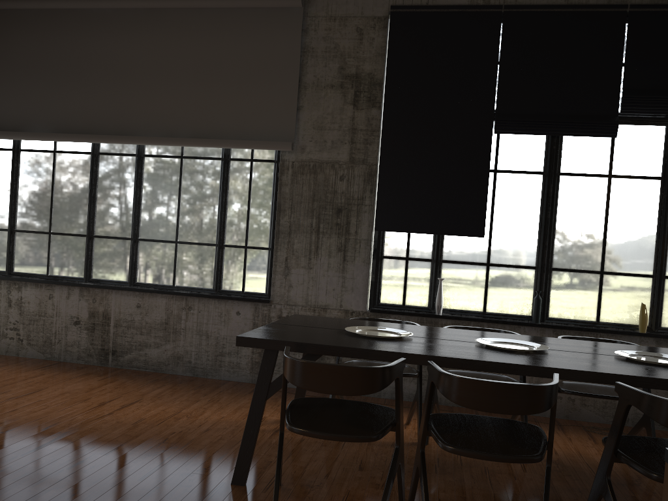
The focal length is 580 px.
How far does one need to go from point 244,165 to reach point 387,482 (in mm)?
4483

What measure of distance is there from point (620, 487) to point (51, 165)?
7.13 meters

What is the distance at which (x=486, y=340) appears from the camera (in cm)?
442

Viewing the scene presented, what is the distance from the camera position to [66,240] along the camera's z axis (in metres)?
7.33

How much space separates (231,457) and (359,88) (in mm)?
4230

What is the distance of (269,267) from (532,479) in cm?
372

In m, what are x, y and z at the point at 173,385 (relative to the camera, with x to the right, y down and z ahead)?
(-1.78, 1.30, 6.44)

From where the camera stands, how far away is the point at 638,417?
6.08 metres

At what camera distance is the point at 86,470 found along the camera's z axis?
396 centimetres

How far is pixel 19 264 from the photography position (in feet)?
24.5

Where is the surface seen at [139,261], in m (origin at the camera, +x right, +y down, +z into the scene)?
(-2.41, -0.09, 7.16)

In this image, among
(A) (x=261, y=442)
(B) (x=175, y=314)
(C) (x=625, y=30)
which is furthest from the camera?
(B) (x=175, y=314)

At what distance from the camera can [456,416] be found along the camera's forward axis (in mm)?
3739

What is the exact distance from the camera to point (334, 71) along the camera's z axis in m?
6.59

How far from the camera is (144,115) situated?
6970 mm

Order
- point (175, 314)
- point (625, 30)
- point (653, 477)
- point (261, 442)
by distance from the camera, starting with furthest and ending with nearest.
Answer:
point (175, 314), point (625, 30), point (261, 442), point (653, 477)

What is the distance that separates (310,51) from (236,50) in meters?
0.88

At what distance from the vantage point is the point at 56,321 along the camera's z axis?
7258 millimetres

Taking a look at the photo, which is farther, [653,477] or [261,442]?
[261,442]

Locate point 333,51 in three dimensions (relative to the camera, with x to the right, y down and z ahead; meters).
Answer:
(0.00, -2.48, 6.59)

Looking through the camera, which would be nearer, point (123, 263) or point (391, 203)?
point (391, 203)

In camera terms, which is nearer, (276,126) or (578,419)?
(578,419)

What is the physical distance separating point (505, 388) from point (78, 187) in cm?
615
